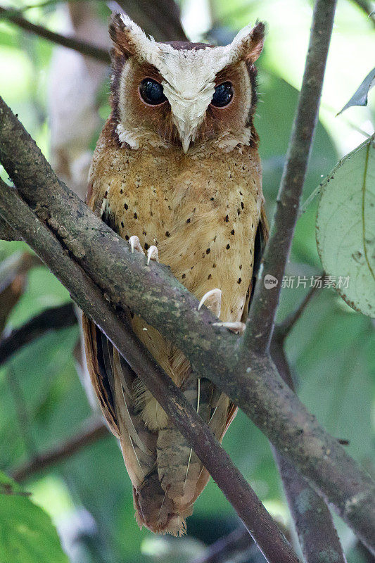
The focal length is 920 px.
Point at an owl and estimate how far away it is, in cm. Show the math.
Position in the image: (178, 225)
Endpoints: (157, 531), (188, 42)
Apparent size = √((188 − 157)² + (531 − 42)²) = 490 px
Actual size ≈ 19.5 cm
Distance = focal length × actual size ÷ apparent size = 920 × 19.5 ÷ 490 = 36.6 cm
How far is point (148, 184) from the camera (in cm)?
36.2
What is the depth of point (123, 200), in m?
0.362
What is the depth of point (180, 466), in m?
0.363
